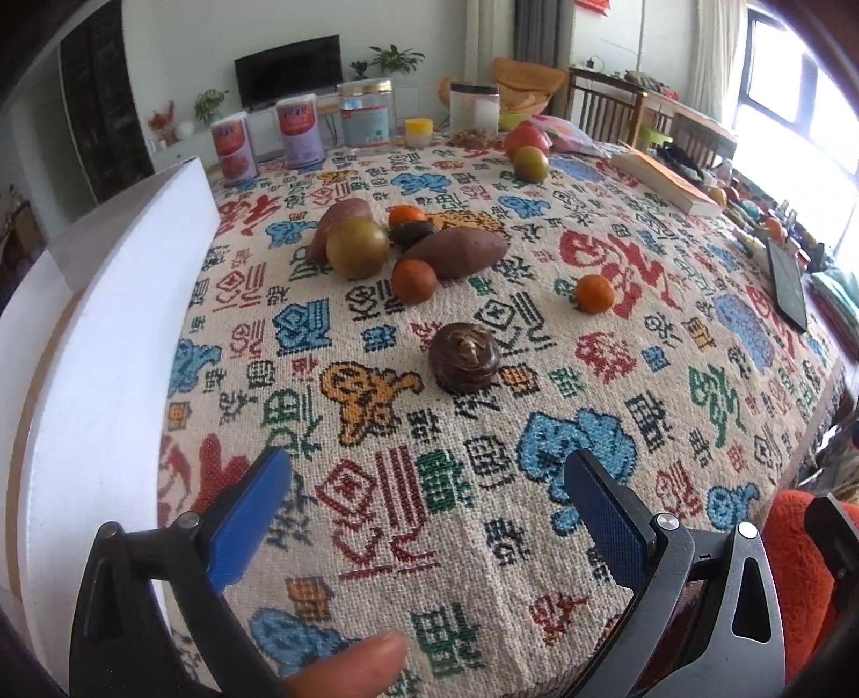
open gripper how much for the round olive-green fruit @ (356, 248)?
It measures about 47 millimeters.
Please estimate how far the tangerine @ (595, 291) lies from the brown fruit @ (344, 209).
Straight line: 217 millimeters.
